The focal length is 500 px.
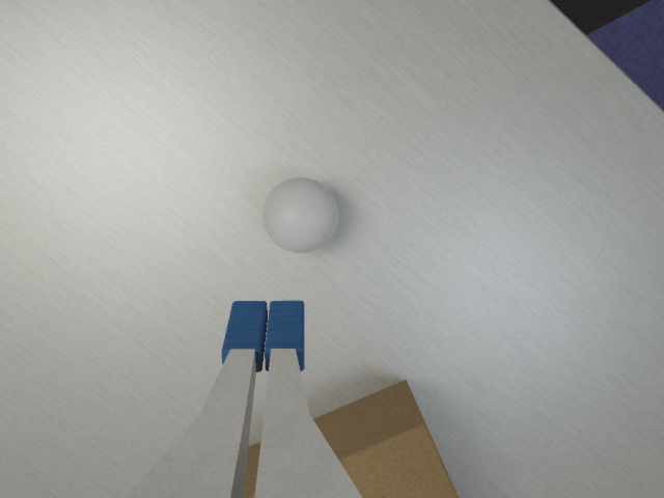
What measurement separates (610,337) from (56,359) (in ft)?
1.074

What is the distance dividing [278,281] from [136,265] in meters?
0.081

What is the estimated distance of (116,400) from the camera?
0.972 feet

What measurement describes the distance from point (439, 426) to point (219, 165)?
202 millimetres

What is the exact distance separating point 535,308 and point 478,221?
63 mm

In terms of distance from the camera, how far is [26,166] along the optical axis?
27.6 centimetres

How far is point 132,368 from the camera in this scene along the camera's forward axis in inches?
11.57

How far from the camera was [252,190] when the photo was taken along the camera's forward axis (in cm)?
28.1

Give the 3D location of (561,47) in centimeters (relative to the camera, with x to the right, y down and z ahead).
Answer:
(12.6, -11.1, 27.4)

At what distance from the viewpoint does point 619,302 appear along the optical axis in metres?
0.295

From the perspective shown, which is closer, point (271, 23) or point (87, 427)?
point (271, 23)

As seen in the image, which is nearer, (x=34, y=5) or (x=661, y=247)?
(x=34, y=5)

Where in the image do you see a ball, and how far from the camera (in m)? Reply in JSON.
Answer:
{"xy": [300, 215], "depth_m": 0.244}

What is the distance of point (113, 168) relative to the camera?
0.910ft

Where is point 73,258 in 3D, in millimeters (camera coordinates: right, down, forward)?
(-147, 6, 284)

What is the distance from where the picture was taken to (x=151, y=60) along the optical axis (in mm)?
270

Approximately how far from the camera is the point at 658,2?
118.0cm
